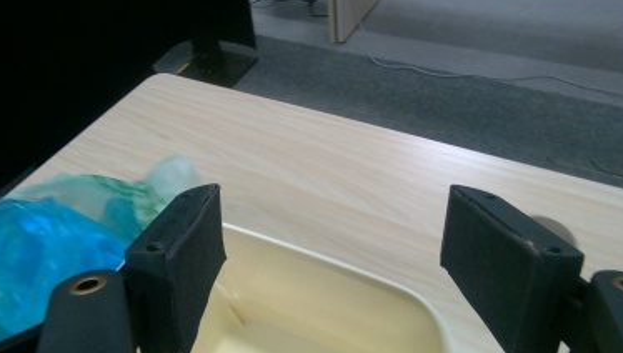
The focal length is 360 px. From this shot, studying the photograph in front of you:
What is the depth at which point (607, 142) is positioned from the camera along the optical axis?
3.967 feet

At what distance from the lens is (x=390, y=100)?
142.9 cm

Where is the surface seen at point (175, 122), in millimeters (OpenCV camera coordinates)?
(-179, -71, 471)

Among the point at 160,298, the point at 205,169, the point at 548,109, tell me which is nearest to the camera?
the point at 160,298

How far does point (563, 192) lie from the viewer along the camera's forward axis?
35.0 centimetres

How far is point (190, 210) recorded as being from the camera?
81 millimetres

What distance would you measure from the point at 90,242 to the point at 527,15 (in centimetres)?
207.7

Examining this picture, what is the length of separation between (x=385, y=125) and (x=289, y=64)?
579 millimetres

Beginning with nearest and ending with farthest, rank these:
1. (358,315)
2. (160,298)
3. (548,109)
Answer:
(160,298) < (358,315) < (548,109)

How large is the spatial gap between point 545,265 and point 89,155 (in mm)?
500

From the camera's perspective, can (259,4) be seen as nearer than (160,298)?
No

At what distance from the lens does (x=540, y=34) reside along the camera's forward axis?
1642mm

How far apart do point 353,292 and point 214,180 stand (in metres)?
0.26

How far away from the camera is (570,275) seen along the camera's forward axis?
0.07 meters

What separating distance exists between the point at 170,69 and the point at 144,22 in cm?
25.1

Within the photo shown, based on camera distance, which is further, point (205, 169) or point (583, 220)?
point (205, 169)

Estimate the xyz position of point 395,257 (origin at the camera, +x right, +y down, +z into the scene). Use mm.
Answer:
(74, 72, 323)

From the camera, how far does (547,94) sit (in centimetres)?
138.0

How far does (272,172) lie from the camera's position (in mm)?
400

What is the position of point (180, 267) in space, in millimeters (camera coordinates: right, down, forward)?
(-25, 17, 68)

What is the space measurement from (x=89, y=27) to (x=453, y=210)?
1.40 m

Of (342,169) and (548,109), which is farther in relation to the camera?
(548,109)

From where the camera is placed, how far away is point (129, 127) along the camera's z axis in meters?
0.47
